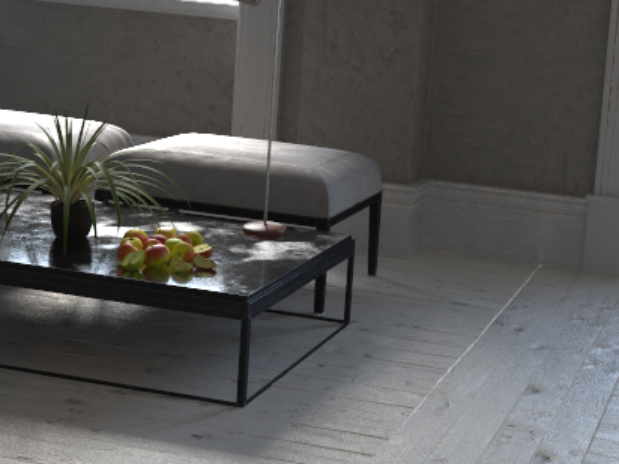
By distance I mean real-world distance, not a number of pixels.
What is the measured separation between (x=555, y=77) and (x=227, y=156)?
54.7 inches

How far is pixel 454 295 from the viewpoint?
4721 mm

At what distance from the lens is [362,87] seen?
5.15 metres

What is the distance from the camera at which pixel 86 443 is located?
326cm

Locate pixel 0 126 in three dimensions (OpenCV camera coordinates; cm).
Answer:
(-107, -37, 481)

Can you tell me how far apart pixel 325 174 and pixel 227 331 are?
609 millimetres

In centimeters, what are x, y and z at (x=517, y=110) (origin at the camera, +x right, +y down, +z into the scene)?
(81, -47, 516)

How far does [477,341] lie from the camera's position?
4.20 m

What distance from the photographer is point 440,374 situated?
385 centimetres

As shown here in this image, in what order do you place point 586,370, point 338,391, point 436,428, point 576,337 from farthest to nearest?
point 576,337 > point 586,370 > point 338,391 > point 436,428

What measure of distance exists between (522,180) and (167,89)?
1.67 meters

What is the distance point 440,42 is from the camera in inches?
205

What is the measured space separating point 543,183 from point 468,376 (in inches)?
60.1

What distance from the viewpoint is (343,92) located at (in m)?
5.18

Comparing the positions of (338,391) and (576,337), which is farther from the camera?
(576,337)

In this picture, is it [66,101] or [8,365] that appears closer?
[8,365]

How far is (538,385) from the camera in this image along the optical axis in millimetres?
3795

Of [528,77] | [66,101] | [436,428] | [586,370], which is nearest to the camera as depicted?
[436,428]

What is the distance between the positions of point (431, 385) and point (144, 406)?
31.1 inches

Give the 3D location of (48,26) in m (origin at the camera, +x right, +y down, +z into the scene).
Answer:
(-1.15, -0.92, 6.05)

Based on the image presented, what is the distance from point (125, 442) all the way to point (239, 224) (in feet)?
3.81

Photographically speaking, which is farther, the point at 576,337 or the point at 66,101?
the point at 66,101

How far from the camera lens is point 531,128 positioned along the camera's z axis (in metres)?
5.15
